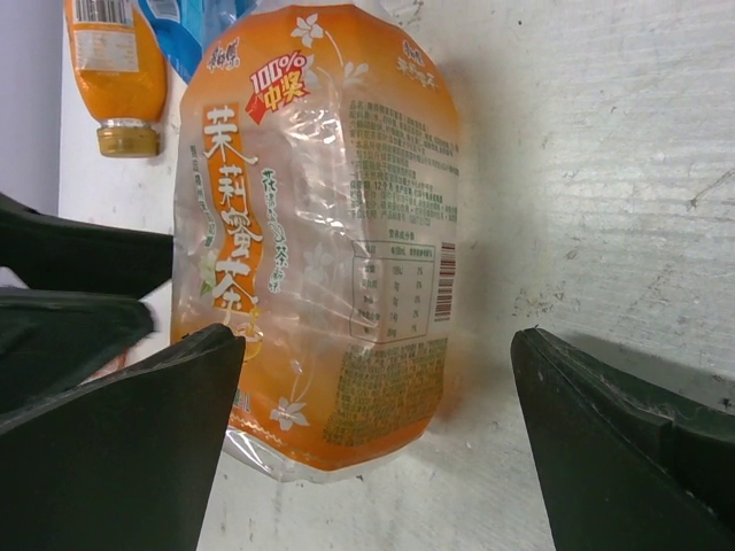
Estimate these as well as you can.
If the hand keeps moving straight where it points, how far until the fingertips are level with the fat orange bottle?
Approx. 26.0 centimetres

left or right of the gripper, the fat orange bottle?
Left

